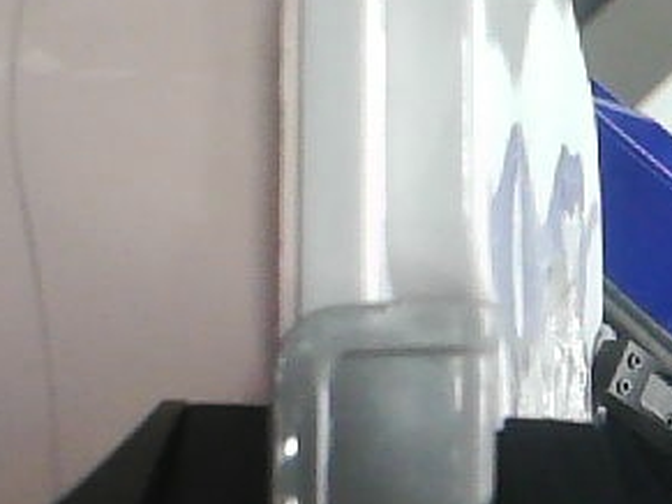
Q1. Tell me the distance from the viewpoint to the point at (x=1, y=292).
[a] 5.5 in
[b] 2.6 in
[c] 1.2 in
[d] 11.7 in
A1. a

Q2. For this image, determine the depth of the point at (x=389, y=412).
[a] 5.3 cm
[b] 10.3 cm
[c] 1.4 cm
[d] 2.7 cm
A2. b

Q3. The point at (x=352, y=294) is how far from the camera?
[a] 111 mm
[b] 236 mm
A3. a

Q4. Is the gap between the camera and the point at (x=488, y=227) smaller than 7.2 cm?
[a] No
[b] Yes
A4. a

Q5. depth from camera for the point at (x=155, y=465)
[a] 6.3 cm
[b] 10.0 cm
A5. b

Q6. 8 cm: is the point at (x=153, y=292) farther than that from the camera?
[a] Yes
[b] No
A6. a

